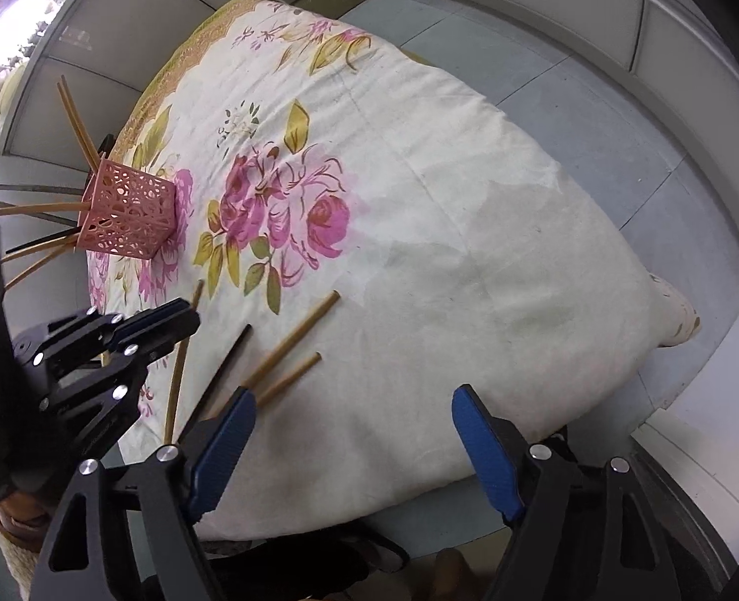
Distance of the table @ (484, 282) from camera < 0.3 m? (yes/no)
yes
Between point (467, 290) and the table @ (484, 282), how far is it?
~0.009 m
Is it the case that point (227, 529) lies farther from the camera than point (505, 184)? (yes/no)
yes
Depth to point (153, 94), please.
About 0.377 m.
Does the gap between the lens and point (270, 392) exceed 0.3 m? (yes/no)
no
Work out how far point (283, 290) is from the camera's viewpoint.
That's 0.189 m.
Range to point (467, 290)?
That's 0.138 m.
